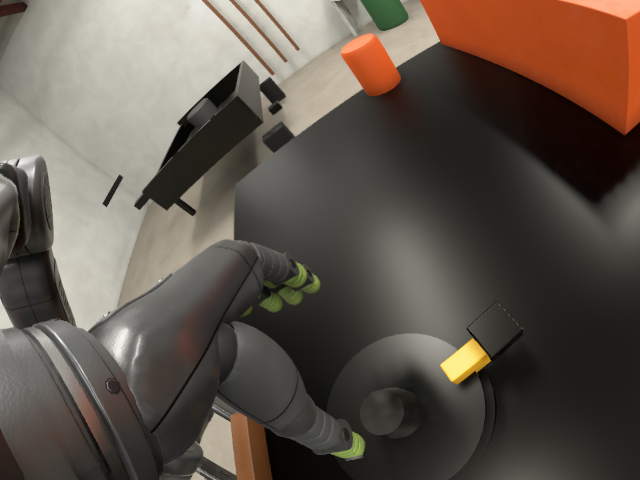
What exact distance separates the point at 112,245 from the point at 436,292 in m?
5.111

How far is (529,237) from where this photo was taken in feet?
0.980

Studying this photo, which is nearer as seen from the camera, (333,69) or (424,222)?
(424,222)

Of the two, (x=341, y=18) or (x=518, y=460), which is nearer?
(x=518, y=460)

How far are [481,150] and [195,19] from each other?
15.392 ft

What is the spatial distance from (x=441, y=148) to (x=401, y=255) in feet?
0.666

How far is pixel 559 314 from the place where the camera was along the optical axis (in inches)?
9.31

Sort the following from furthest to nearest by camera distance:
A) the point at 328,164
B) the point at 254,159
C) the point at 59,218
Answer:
1. the point at 59,218
2. the point at 254,159
3. the point at 328,164

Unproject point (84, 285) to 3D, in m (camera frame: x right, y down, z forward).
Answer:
(-3.273, 0.632, 3.270)

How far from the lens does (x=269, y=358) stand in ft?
0.313

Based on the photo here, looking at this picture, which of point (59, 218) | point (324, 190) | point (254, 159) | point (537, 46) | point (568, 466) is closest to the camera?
point (568, 466)

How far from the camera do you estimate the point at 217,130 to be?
2.113 m

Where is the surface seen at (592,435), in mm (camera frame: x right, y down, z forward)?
(251, 180, 153)

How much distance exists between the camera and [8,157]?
2682mm

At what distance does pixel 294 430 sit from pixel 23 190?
9.80 inches

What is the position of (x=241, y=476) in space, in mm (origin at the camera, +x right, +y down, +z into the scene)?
(-103, 312, 303)

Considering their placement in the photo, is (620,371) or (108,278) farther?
(108,278)

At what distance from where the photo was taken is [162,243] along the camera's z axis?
3.558 meters

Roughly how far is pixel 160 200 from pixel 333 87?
2122 mm

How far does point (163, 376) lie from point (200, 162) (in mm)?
2477

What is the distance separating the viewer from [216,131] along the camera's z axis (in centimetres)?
211.6

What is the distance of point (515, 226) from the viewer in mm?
317

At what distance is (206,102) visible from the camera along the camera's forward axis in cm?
292.7
